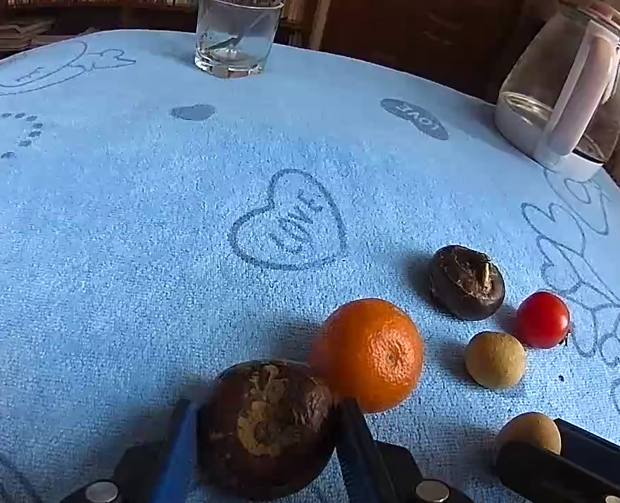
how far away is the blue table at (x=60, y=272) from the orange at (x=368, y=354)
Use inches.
approximately 4.9 in
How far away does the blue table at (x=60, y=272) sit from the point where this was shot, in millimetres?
approximately 157 mm
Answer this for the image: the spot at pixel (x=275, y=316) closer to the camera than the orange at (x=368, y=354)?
no
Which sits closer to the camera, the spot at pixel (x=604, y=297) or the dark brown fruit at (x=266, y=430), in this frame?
the dark brown fruit at (x=266, y=430)
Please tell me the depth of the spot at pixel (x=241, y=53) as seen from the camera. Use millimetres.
approximately 367 mm
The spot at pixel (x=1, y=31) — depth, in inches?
approximately 62.8 in
